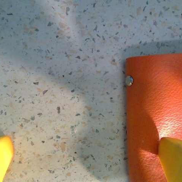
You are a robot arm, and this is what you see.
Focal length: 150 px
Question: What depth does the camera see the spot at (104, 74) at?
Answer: Maybe 9.7 centimetres.

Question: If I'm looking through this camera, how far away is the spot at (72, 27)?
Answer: Roughly 9.2 centimetres from the viewpoint.

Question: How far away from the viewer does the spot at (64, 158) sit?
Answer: Looks like 9.7 centimetres.

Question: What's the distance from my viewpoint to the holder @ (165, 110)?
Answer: 9.0 centimetres.

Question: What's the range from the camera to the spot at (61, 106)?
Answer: 9.4 centimetres, roughly.

